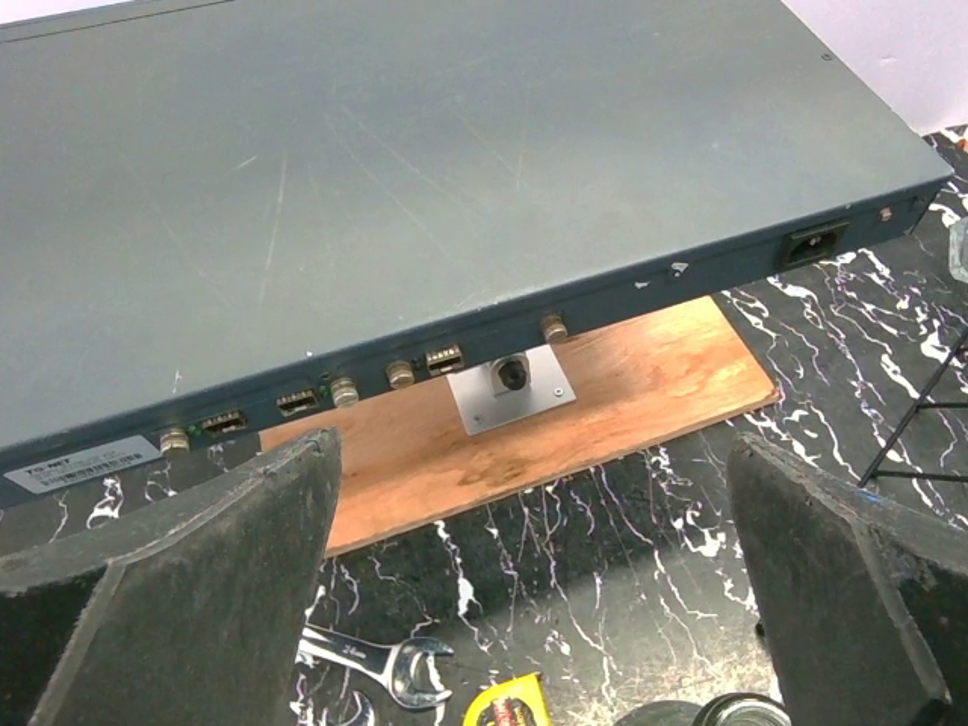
<question>How far must the end effector move forward until its tips are level with the grey box near <297, 189>? (in mm)</question>
<answer>around 170 mm</answer>
<question>Horizontally speaking, is the wrench near <386, 661> right of the tool tip?</question>
<answer>no</answer>
<question>Is the grey box near <297, 189> sitting left or right of the fingertips?</question>
<answer>left</answer>
